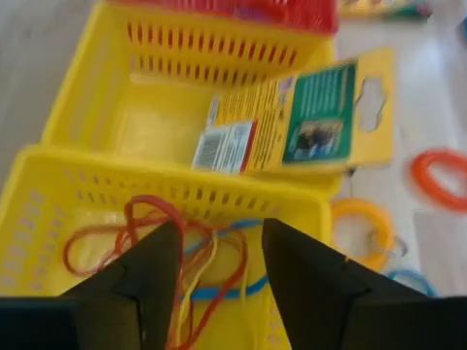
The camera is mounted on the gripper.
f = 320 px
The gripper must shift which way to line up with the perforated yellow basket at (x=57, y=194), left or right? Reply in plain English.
To bring the tool in line with the perforated yellow basket at (x=57, y=194), nudge it left.
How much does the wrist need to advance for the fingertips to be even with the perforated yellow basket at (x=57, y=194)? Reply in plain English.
Depth-wise, along the approach, the perforated yellow basket at (x=57, y=194) lies in front of the fingers by 6.4 cm.
